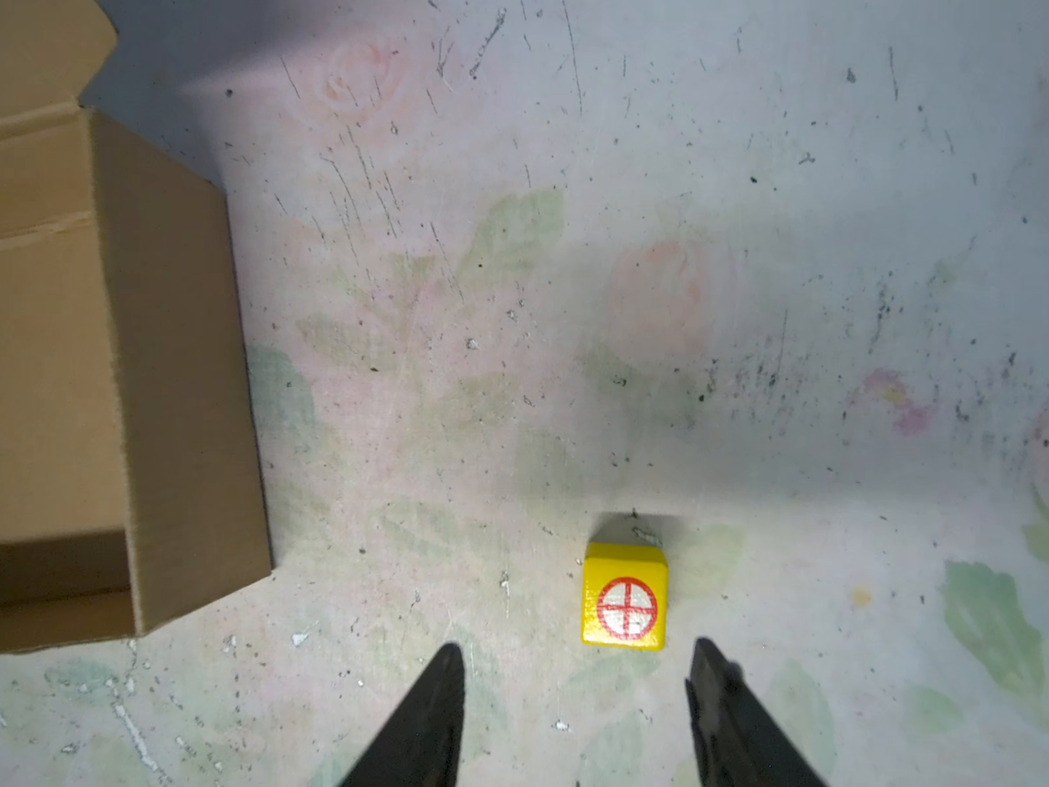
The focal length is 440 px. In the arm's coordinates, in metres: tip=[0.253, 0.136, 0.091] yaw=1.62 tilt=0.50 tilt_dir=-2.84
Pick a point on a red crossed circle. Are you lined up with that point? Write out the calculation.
Red crossed circle: at (626, 599)
Where the gripper would land: (589, 565)
Error right in the image ≈ 0.012 m
Error up in the image ≈ -0.011 m
Image right, in the arm's axes = (cos(yaw), sin(yaw)) = (cos(1.62), sin(1.62)) = (-0.049, 0.999)
Image up, in the arm's axes = (-sin(yaw), cos(yaw)) = (-0.999, -0.049)
Move = error right × image right + error up × image up = 0.012 × (-0.049, 0.999) + (-0.011) × (-0.999, -0.049) = (0.010, 0.013) m
Target = tip + move = (0.253, 0.136) + (0.010, 0.013) = (0.263, 0.149) m
Distance to move = √(0.010² + 0.013²) = 0.016 m
Lined up (within 0.02 m)? 0.016 < 0.02, so yes
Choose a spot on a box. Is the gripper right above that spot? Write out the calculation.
Box: at (67, 342)
Where the gripper would land: (589, 565)
Error right in the image ≈ -0.229 m
Error up in the image ≈ 0.080 m
Image right, in the arm's axes = (cos(yaw), sin(yaw)) = (cos(1.62), sin(1.62)) = (-0.049, 0.999)
Image up, in the arm's axes = (-sin(yaw), cos(yaw)) = (-0.999, -0.049)
Move = error right × image right + error up × image up = -0.229 × (-0.049, 0.999) + 0.080 × (-0.999, -0.049) = (-0.069, -0.233) m
Target = tip + move = (0.253, 0.136) + (-0.069, -0.233) = (0.184, -0.097) m
Distance to move = √((-0.069)² + (-0.233)²) = 0.243 m
Lined up (within 0.02 m)? 0.243 ≥ 0.02, so no
